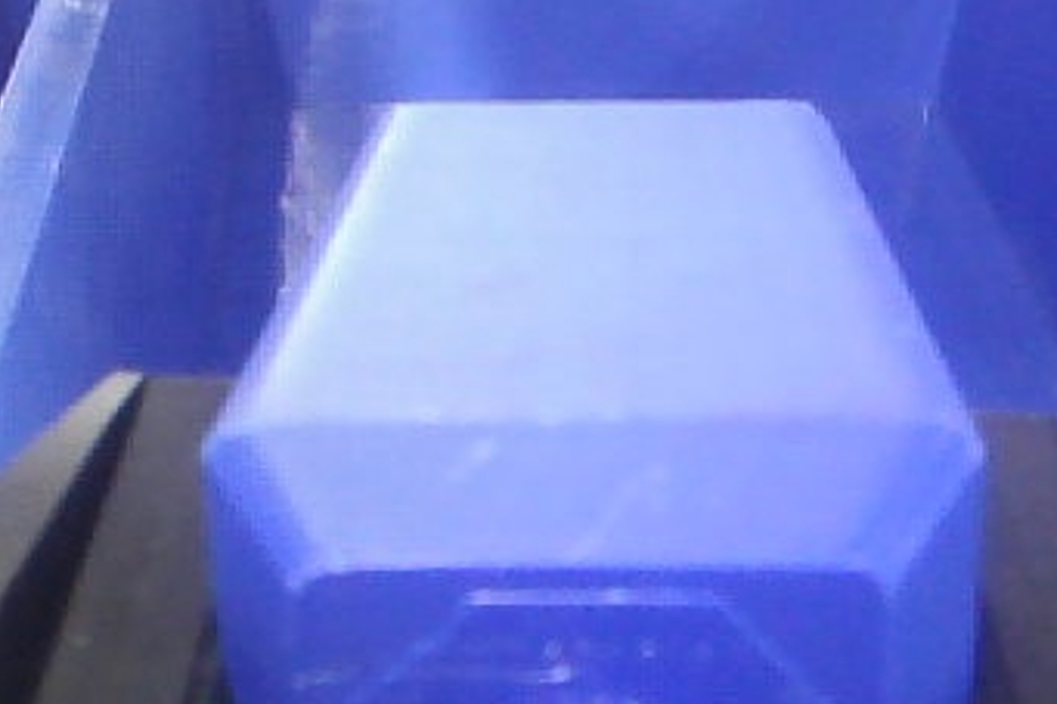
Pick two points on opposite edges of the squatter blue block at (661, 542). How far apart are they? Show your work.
Actual size: about 4.2 cm
Endpoints: (215, 542), (974, 542)
Size in pixels = 974 - 215 = 759 px
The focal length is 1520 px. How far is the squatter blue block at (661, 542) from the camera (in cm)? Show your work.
Depth = focal length * actual size / size in pixels = 1520 * 4.2 / 759 = 8.4 cm
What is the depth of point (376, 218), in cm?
11.5
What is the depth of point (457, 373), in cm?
9.1
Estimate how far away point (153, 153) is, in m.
0.44
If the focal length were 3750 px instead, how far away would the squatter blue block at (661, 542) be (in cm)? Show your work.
Depth = focal length * actual size / size in pixels = 3750 * 4.2 / 759 = 20.8 cm
